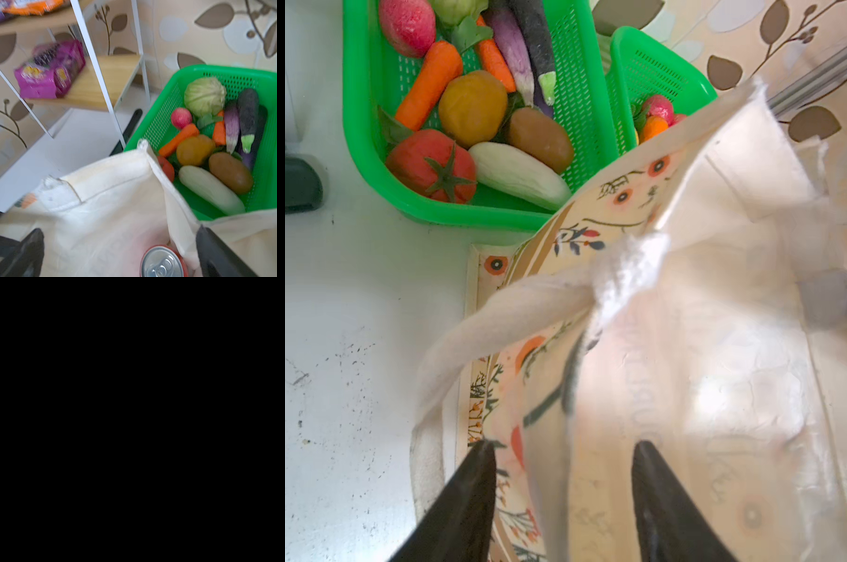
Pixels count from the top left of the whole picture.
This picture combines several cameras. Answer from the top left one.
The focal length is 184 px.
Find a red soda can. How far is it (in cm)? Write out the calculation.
Pixel: (164, 273)
Opposite edges: (140, 274), (186, 274)
Size in the image = 186 - 140 = 46 px
Actual size ≈ 5.9 cm
Depth = focal length * actual size / size in the image = 184 * 5.9 / 46 = 23.6 cm
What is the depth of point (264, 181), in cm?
30.4
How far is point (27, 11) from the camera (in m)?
0.296
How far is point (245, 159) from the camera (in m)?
0.373
